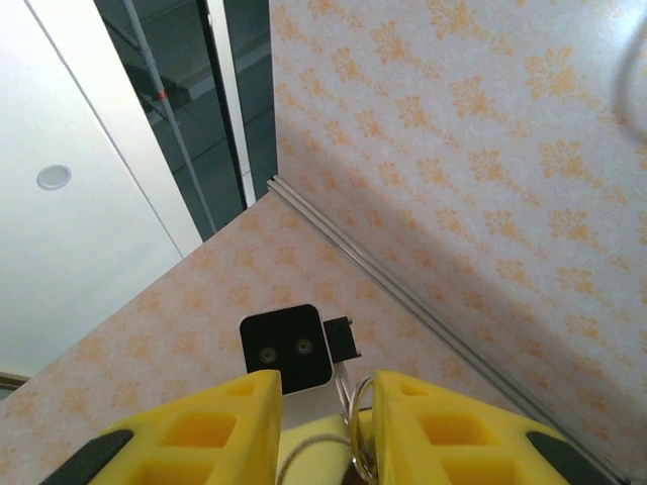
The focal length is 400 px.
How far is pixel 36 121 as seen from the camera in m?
1.60

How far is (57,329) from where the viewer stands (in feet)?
7.93

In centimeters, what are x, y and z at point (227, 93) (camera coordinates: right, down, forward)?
(-57.2, -83.7, 225.8)

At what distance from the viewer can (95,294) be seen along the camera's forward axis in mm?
2506

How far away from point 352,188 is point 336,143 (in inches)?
3.93

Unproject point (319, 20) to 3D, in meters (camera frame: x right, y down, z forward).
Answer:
(-0.011, -0.303, 0.545)

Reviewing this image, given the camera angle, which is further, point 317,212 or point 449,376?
point 317,212

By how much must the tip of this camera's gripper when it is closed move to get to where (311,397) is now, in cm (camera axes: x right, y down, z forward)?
(-0.8, 4.0, 9.4)

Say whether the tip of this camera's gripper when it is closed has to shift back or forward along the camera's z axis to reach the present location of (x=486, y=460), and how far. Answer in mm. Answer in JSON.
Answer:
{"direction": "back", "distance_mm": 36}

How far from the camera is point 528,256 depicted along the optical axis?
0.55m

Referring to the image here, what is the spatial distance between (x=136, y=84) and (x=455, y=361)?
7.272ft

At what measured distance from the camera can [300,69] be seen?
2.111 ft

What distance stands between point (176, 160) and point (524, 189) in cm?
265.0

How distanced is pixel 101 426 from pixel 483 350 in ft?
2.47

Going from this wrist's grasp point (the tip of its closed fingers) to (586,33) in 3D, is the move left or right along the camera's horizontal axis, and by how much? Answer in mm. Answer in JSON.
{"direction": "right", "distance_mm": 222}

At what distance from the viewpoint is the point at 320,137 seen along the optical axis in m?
0.73

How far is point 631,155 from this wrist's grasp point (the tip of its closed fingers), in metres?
0.42

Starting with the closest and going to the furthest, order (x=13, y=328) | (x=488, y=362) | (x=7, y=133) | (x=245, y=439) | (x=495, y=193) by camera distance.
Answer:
(x=245, y=439)
(x=495, y=193)
(x=488, y=362)
(x=7, y=133)
(x=13, y=328)

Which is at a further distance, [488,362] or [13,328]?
[13,328]

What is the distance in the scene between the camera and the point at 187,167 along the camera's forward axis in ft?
9.12

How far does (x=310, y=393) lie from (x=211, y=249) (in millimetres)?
759

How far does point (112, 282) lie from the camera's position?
101.07 inches

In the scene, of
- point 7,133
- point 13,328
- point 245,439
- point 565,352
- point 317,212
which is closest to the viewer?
point 245,439

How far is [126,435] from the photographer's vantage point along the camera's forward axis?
0.06m

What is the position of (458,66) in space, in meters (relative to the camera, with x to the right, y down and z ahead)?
(0.147, -0.194, 0.441)

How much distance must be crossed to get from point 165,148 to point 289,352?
270.2 cm

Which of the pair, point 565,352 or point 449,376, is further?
point 449,376
